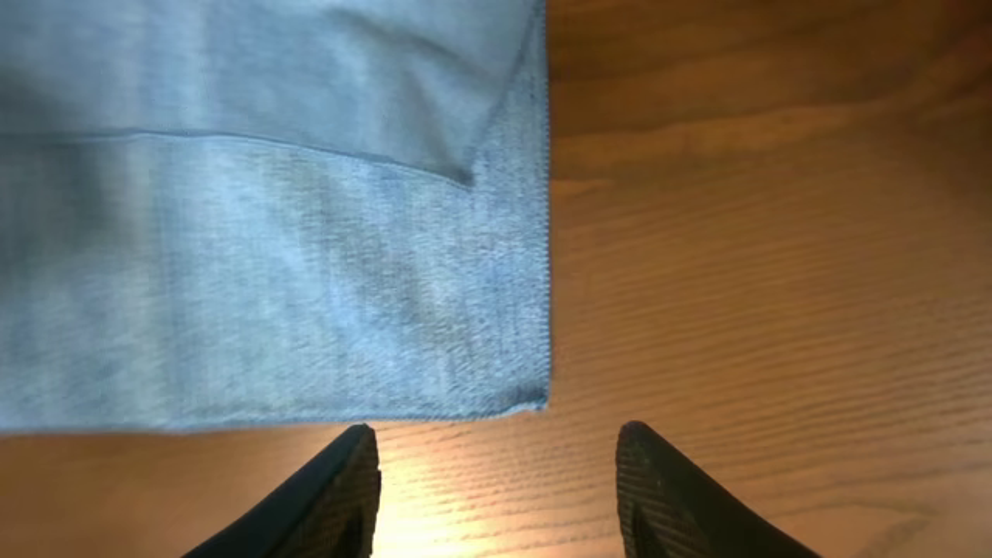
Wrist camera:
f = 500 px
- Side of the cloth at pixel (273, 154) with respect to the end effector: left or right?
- Easy: left.
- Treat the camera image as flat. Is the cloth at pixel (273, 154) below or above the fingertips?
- The cloth at pixel (273, 154) appears above the fingertips in the camera image.
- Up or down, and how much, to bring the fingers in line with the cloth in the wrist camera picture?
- 28 millimetres up relative to the gripper axis.
